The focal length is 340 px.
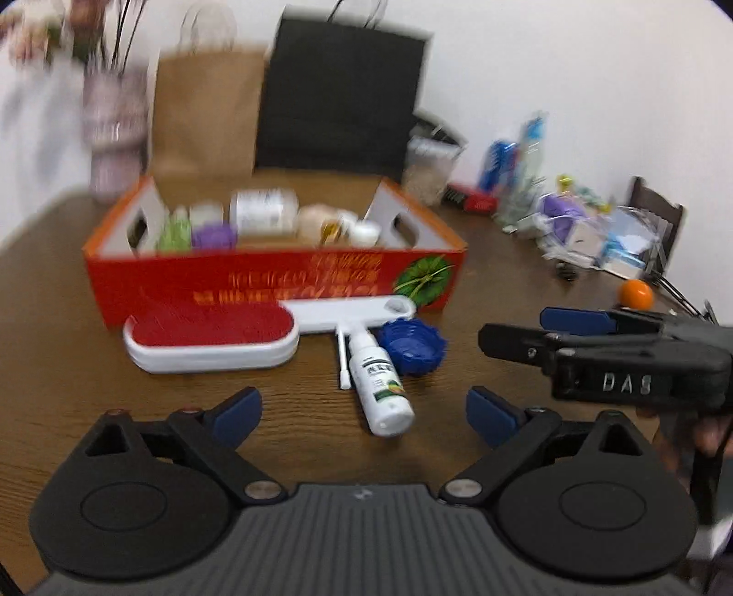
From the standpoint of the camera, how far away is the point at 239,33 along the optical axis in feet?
1.453

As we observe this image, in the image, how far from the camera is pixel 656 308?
49.9 centimetres

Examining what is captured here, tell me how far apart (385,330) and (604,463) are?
21.5cm

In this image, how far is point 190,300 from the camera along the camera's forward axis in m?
0.242

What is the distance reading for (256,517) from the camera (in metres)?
0.050

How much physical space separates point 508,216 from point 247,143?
1.706ft

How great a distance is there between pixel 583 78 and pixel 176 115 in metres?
0.953

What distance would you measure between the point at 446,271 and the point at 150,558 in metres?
0.306

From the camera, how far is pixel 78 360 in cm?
19.8

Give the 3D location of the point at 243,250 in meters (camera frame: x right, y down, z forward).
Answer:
(-0.087, -0.040, 0.235)

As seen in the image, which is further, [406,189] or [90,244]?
[406,189]

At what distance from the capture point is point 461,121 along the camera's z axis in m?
0.651

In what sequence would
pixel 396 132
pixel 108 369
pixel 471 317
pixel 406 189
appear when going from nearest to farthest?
pixel 108 369 < pixel 471 317 < pixel 396 132 < pixel 406 189

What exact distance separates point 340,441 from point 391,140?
0.505 meters

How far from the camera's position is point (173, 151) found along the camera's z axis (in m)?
0.495

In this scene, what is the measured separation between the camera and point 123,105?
14.95 inches

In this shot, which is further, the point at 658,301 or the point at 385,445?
the point at 658,301

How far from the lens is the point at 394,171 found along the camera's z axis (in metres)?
0.576

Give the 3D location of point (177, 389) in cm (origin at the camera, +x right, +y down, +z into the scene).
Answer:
(-12.9, 5.8, 20.7)

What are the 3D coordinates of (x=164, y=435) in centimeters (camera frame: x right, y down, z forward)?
(-5.7, 3.7, 8.0)

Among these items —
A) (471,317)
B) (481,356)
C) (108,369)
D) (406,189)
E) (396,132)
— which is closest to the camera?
(108,369)

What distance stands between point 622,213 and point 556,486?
2.721 feet

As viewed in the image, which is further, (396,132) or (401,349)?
(396,132)
